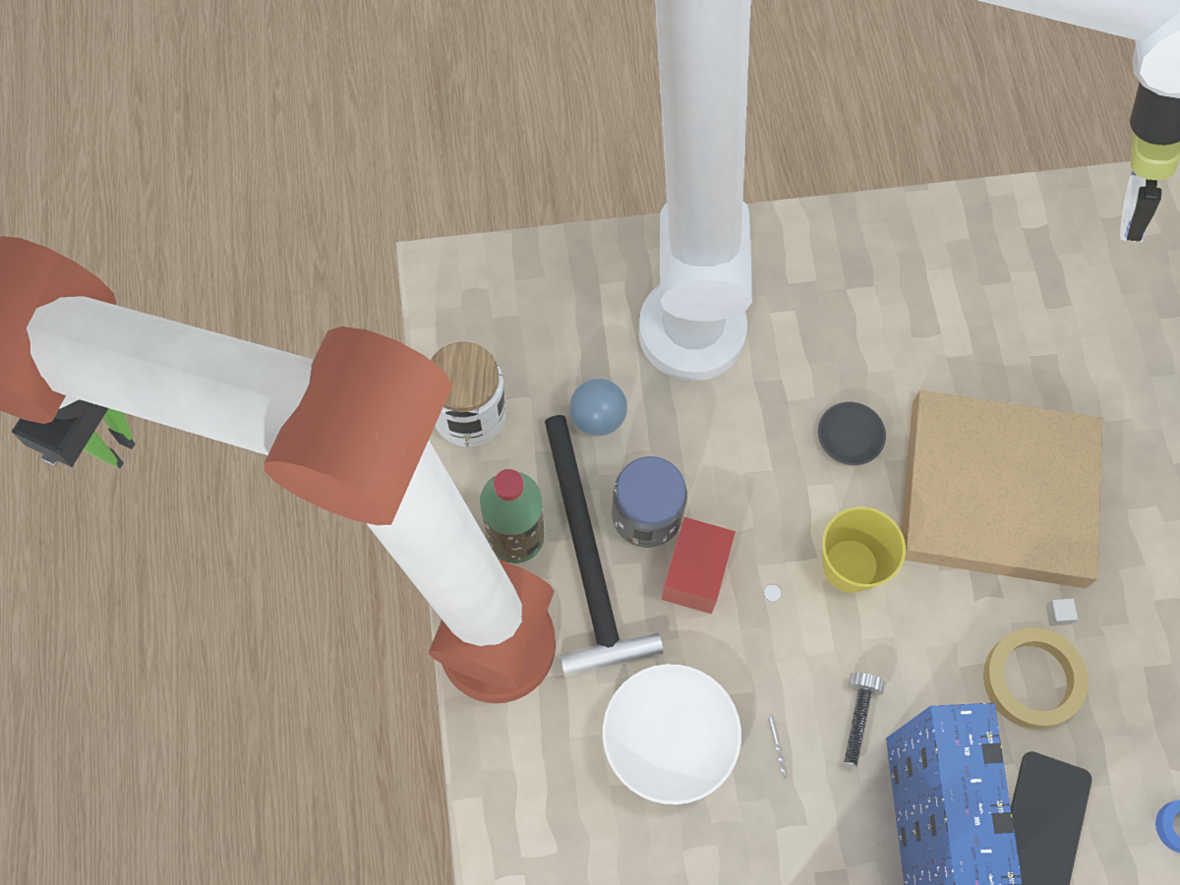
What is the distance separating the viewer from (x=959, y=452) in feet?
5.129

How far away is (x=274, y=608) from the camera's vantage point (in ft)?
7.838

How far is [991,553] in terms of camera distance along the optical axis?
4.993 ft

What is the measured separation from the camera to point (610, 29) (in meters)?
2.821

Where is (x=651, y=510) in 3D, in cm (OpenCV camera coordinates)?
(6.6, 7.3, 147.6)

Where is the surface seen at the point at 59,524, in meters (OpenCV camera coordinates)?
(-0.936, 0.145, 2.439)

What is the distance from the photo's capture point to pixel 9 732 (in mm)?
2310

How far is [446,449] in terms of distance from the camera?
1600 millimetres

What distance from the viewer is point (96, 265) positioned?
2.620 m

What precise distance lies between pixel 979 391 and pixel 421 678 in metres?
1.133

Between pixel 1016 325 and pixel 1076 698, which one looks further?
pixel 1016 325

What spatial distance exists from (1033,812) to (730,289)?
0.636 metres

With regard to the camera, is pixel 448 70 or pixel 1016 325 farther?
pixel 448 70

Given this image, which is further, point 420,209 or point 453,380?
point 420,209

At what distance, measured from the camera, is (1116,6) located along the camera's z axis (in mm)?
1070

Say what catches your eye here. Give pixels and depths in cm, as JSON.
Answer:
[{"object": "bottle", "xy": [512, 515], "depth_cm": 142.0}, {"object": "bolt", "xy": [860, 712], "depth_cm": 147.1}]

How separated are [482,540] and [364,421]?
0.299 m

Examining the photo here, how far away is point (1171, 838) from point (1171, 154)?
2.303 ft
